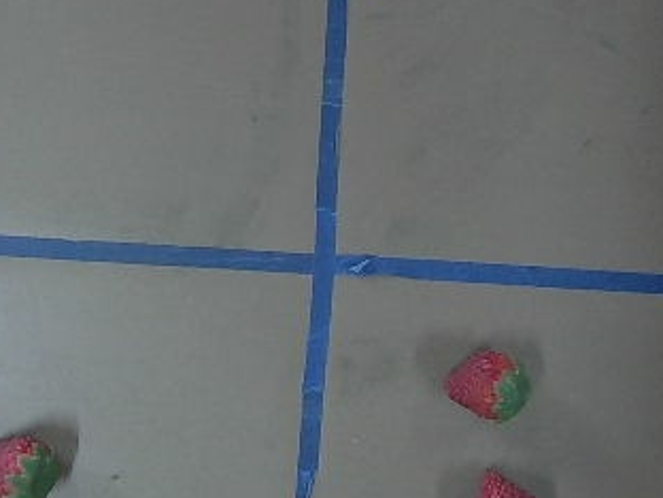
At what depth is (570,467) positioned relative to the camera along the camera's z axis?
0.494 m

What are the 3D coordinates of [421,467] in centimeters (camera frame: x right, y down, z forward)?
(4.4, 10.7, 49.0)

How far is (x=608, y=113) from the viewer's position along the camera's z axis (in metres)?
0.475

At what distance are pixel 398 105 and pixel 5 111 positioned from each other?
0.185 meters

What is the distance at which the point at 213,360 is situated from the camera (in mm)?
478

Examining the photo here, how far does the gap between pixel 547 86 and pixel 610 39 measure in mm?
38

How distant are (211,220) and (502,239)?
14.1 cm

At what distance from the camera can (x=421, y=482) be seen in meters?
0.491

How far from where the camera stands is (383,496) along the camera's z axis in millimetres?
490

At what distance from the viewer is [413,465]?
49.0cm

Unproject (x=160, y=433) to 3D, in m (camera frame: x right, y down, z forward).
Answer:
(-0.083, 0.089, 0.480)

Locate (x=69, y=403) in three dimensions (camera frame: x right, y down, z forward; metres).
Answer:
(-0.126, 0.074, 0.476)

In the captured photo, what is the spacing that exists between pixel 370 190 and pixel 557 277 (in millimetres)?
101

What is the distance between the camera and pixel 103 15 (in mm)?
456

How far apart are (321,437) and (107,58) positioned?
20.9 cm

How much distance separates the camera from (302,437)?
19.08 inches

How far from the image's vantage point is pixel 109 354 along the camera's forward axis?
18.68 inches

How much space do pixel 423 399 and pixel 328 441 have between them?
0.168ft
